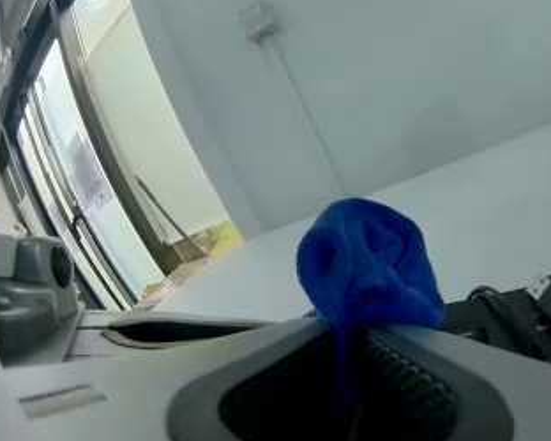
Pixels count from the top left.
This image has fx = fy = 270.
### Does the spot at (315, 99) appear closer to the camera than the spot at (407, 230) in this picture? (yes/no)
No.

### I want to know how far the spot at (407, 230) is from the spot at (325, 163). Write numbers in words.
Twenty-three inches.

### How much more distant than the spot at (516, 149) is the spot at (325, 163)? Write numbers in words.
Fourteen inches.

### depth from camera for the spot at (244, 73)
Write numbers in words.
Twenty-six inches.

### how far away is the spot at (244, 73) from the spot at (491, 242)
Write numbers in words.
Twenty-seven inches.

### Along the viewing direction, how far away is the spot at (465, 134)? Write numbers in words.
Nineteen inches.

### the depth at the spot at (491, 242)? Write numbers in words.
Seven inches.

